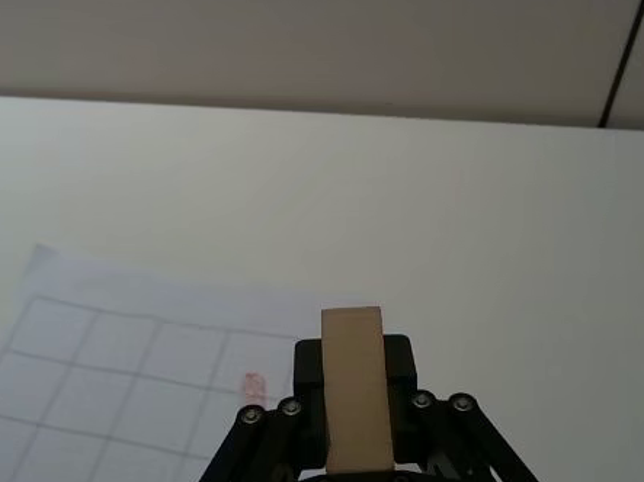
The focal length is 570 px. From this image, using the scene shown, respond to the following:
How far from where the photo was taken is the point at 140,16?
377mm

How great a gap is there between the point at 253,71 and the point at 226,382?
0.705ft

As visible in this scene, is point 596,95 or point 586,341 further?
point 596,95

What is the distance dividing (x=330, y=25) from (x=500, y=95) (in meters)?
0.120

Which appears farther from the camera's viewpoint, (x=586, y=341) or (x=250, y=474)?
(x=586, y=341)

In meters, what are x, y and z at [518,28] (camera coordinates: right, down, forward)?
(0.116, -0.126, 0.327)

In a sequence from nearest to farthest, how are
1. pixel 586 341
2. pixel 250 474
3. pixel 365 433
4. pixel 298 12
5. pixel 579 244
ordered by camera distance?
pixel 250 474
pixel 365 433
pixel 586 341
pixel 579 244
pixel 298 12

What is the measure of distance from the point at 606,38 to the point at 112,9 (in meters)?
0.314

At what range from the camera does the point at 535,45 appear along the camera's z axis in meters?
0.335

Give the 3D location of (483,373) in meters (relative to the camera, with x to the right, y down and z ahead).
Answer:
(0.081, 0.066, 0.288)

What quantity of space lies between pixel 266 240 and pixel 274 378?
8.6 centimetres

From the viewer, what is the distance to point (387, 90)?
38.5 cm

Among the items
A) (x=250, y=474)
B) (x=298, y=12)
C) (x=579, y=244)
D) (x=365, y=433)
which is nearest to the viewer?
(x=250, y=474)

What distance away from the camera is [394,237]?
33.7cm

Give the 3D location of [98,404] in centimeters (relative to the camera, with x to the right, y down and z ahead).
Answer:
(-11.4, 8.3, 29.9)

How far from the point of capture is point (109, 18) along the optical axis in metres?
0.384

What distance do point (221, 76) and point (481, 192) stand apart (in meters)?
0.199

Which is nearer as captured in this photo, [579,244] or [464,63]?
[579,244]

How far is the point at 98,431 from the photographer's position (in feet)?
0.955

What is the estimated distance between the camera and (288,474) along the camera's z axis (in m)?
0.143

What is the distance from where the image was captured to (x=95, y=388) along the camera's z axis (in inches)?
11.97

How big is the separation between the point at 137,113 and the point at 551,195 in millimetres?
295

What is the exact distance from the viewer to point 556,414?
273 mm
